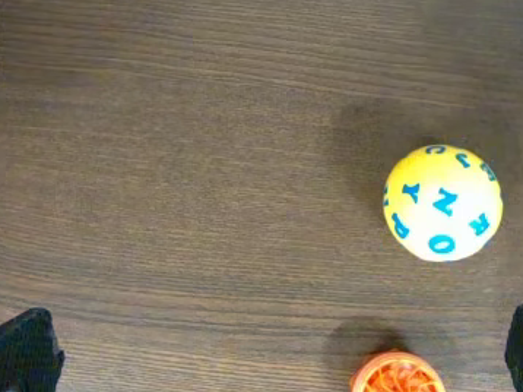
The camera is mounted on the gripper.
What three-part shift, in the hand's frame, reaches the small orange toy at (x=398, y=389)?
That's 6.1 cm to the right, 15.2 cm down and 10.7 cm forward.
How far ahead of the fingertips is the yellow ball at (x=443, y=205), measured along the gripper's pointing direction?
About 14.0 cm along the axis.
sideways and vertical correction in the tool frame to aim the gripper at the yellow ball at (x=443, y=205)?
To line the gripper up with the yellow ball at (x=443, y=205) in its own frame, it should move 8.0 cm to the right and 5.4 cm down.
